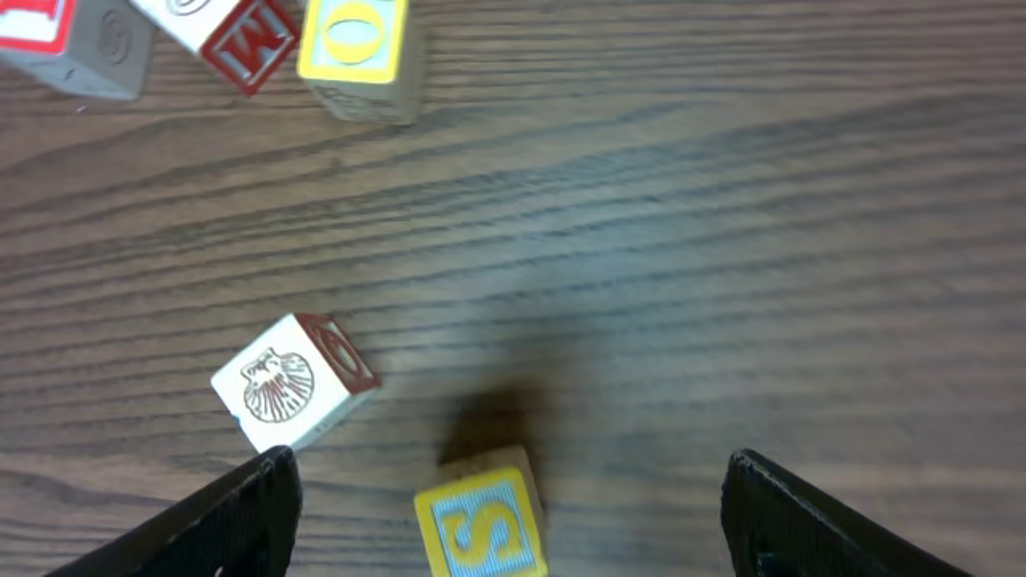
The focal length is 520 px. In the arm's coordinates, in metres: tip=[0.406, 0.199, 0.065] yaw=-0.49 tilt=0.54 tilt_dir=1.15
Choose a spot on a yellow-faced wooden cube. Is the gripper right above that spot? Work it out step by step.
Yellow-faced wooden cube: at (478, 512)
Spot straight below the gripper: (517, 419)
Error right in the picture ≈ -0.010 m
Error up in the picture ≈ -0.020 m
Picture right, in the arm's axes = (cos(yaw), sin(yaw)) = (cos(-0.49), sin(-0.49)) = (0.882, -0.471)
Picture up, in the arm's axes = (-sin(yaw), cos(yaw)) = (0.471, 0.882)
Move = error right × picture right + error up × picture up = -0.010 × (0.882, -0.471) + (-0.020) × (0.471, 0.882) = (-0.018, -0.013) m
New position = tip + move = (0.406, 0.199) + (-0.018, -0.013) = (0.388, 0.186) m
Length of the move = √((-0.018)² + (-0.013)²) = 0.022 m
Lined up (within 0.02 m)? 0.022 ≥ 0.02, so no
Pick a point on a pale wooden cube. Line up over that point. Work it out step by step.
Pale wooden cube: at (294, 383)
Spot straight below the gripper: (517, 419)
Error right in the picture ≈ -0.061 m
Error up in the picture ≈ 0.013 m
Picture right, in the arm's axes = (cos(yaw), sin(yaw)) = (cos(-0.49), sin(-0.49)) = (0.882, -0.471)
Picture up, in the arm's axes = (-sin(yaw), cos(yaw)) = (0.471, 0.882)
Move = error right × picture right + error up × picture up = -0.061 × (0.882, -0.471) + 0.013 × (0.471, 0.882) = (-0.048, 0.040) m
New position = tip + move = (0.406, 0.199) + (-0.048, 0.040) = (0.358, 0.239) m
Length of the move = √((-0.048)² + 0.040²) = 0.062 m
Lined up before the move (within 0.02 m)? 0.062 ≥ 0.02, so no
